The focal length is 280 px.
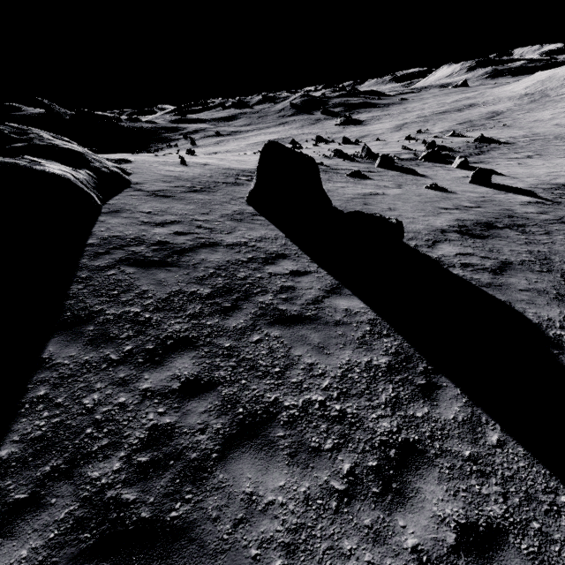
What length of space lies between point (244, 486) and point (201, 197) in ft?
37.4

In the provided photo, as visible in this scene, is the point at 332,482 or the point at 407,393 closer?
the point at 332,482

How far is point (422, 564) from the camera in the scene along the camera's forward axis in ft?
10.1

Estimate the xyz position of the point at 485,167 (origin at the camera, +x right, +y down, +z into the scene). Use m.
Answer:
(20.19, -11.48, 28.16)

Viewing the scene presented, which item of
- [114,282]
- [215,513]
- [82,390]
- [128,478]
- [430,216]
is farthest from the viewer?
[430,216]

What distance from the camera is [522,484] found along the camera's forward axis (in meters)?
3.74

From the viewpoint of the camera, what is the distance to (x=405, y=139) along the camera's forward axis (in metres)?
48.9

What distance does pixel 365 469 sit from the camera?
3812 millimetres

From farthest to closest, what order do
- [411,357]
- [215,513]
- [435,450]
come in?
[411,357] → [435,450] → [215,513]

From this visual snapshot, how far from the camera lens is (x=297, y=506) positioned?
3455 millimetres

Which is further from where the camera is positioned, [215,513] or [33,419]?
[33,419]

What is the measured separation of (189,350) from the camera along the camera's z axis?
17.4ft

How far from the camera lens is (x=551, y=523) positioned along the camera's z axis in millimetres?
3414

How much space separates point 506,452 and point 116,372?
6.16 metres

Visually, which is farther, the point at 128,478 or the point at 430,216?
the point at 430,216

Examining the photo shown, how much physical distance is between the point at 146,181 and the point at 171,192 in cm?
230

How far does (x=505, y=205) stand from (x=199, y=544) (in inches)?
770

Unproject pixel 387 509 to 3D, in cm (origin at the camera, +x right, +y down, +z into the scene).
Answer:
(128, 278, 346)

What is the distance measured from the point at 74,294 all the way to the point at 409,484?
23.6ft

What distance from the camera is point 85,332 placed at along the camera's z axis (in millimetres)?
5441

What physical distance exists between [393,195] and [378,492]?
15716 mm

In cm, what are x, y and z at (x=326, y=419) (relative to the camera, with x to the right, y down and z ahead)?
(67, 212, 436)

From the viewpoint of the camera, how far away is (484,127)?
5022 centimetres
